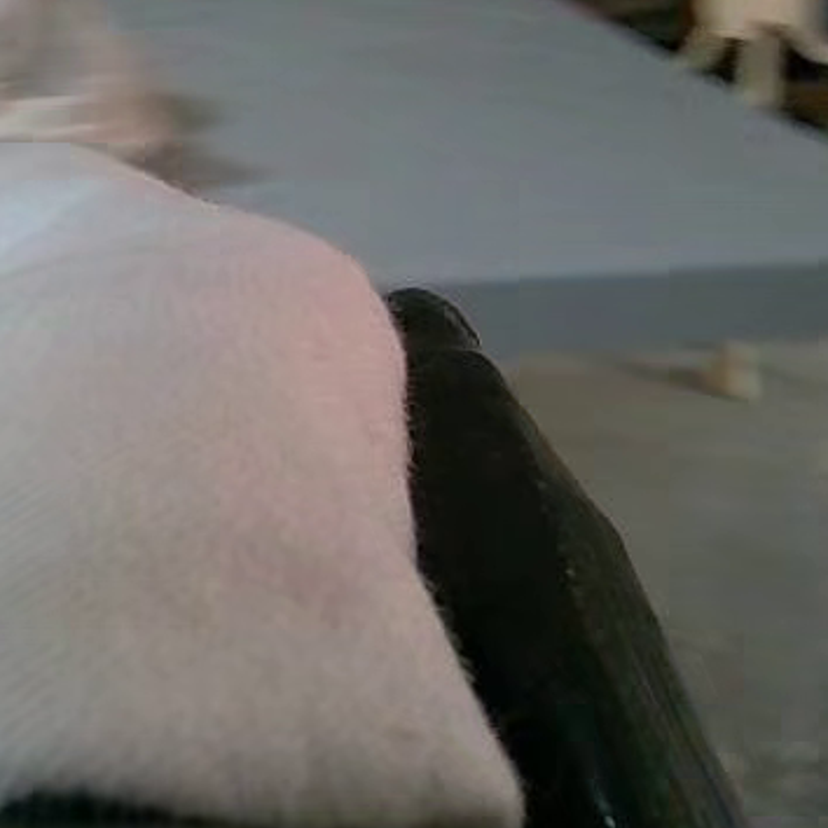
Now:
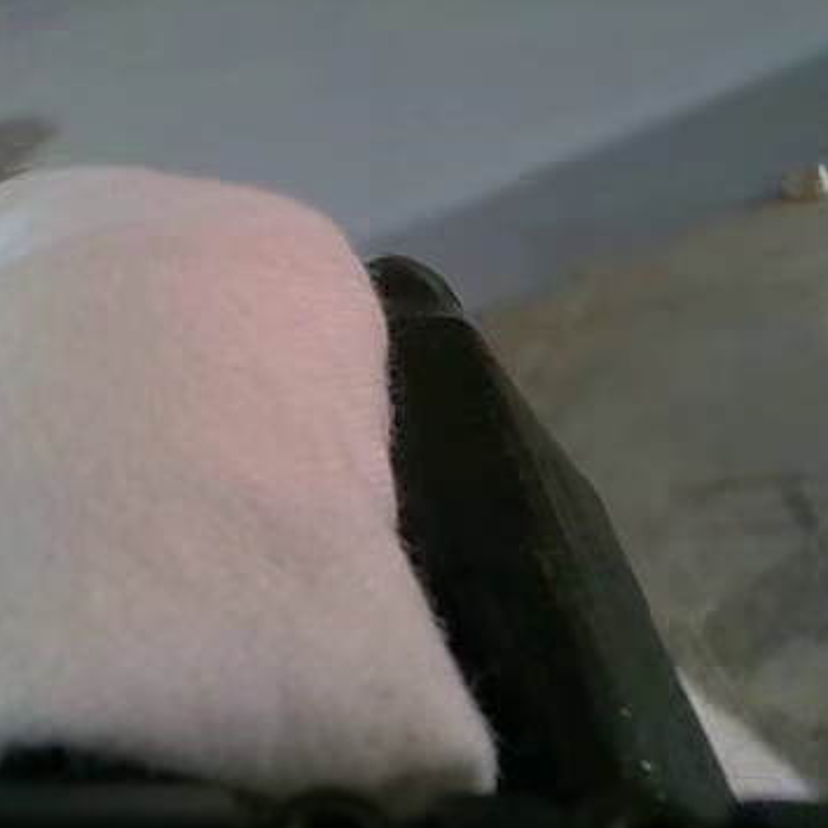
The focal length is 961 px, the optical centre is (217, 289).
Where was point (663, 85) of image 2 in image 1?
[737, 248]
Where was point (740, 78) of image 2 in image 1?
[792, 262]
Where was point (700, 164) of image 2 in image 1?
[745, 311]
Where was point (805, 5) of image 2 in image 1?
out of view
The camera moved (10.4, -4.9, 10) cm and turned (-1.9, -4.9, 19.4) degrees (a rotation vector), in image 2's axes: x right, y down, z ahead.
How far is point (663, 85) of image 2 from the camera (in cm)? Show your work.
Same point in image 1: (737, 248)
Lens distortion: small
Corrected for the turn = (737, 248) rotated by (1.9, 4.9, -19.4) degrees = (798, 19)
Disparity in x = 798 − 663 = 135 px
Pixels from centre = 798 − 217 = 581 px
Depth = (focal length × move right − pixels from centre × move ahead) / disparity = (961 × 10.4 − 581 × 10) / 135 = (9994.4 − 5810) / 135 = 4184.4 / 135 = 31.0 cm
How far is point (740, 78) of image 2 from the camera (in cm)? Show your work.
Same point in image 1: (792, 262)
Lens distortion: small
Corrected for the turn = (792, 262) rotated by (1.9, 4.9, -19.4) degrees = (861, 13)
Disparity in x = 861 − 740 = 121 px
Pixels from centre = 861 − 217 = 644 px
Depth = (focal length × move right − pixels from centre × move ahead) / disparity = (961 × 10.4 − 644 × 10) / 121 = (9994.4 − 6440) / 121 = 3554.4 / 121 = 29.4 cm
